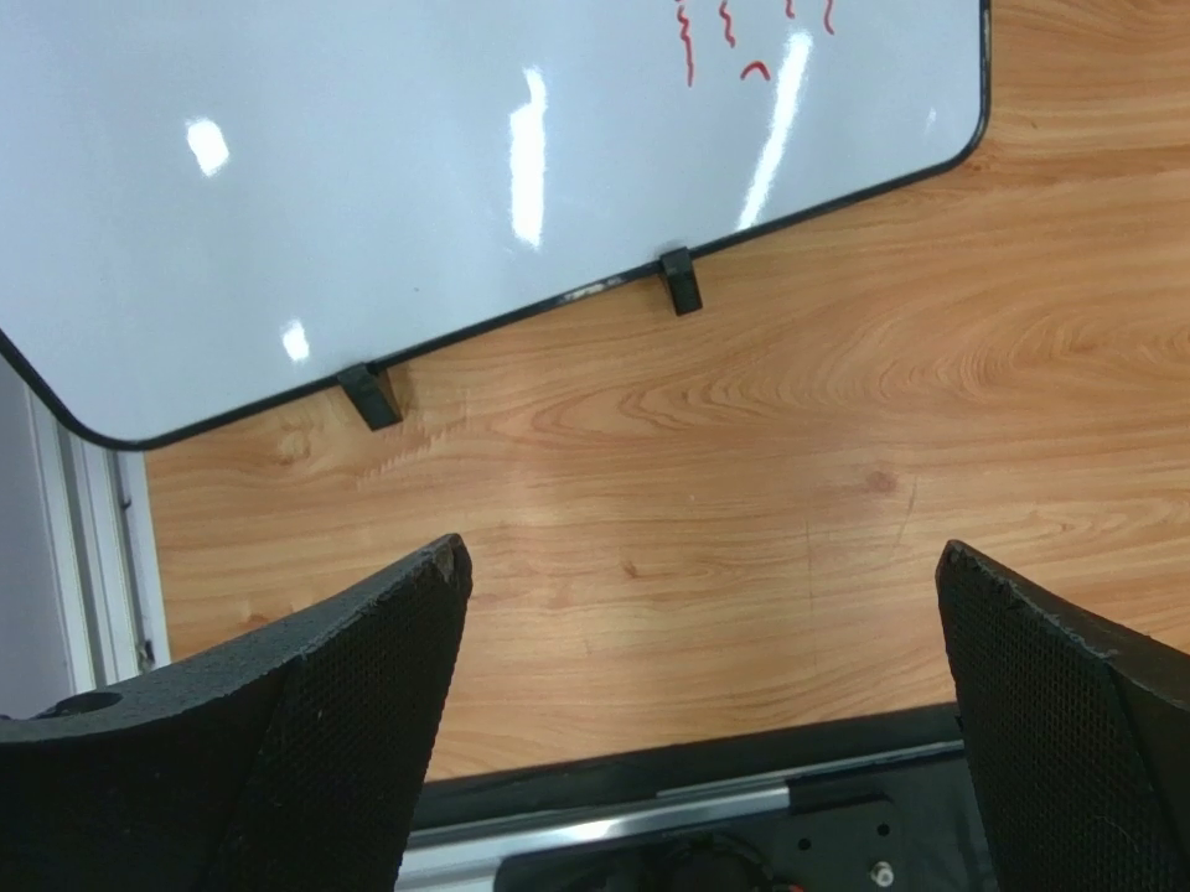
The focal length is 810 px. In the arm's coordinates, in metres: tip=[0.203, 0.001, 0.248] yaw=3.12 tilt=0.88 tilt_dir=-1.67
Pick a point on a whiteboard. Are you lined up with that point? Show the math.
Whiteboard: pixel (244, 196)
Going straight down, the gripper lands at: (655, 494)
Error right in the picture: about -0.155 m
Error up in the picture: about 0.113 m
Picture right, in the arm's axes = (cos(yaw), sin(yaw)) = (cos(3.12), sin(3.12)) = (-1.000, 0.022)
Picture up, in the arm's axes = (-sin(yaw), cos(yaw)) = (-0.022, -1.000)
Move = error right * picture right + error up * picture up = -0.155 * (-1.000, 0.022) + 0.113 * (-0.022, -1.000) = (0.153, -0.116) m
New position = tip + move = (0.203, 0.001) + (0.153, -0.116) = (0.356, -0.115) m
Length of the move = sqrt(0.153^2 + (-0.116)^2) = 0.192 m
Lined up (within 0.02 m)? 0.192 >= 0.02, so no
